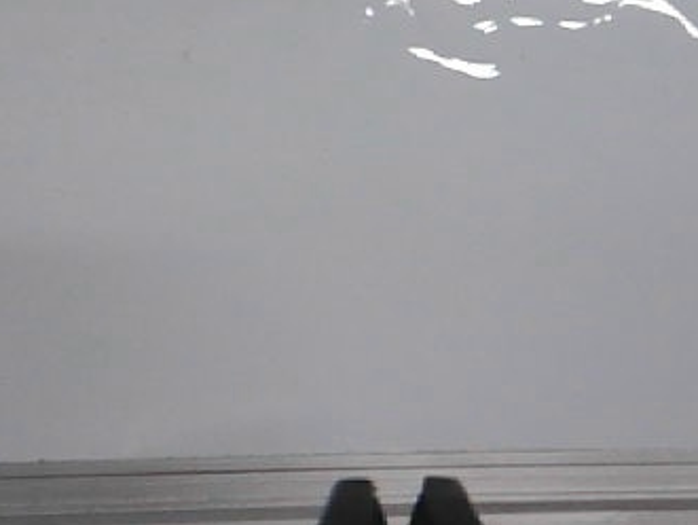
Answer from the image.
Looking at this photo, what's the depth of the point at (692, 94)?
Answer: That's 205 millimeters.
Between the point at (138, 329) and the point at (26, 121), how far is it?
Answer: That's roughly 43 millimeters.
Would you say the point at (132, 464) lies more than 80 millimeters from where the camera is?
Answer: yes
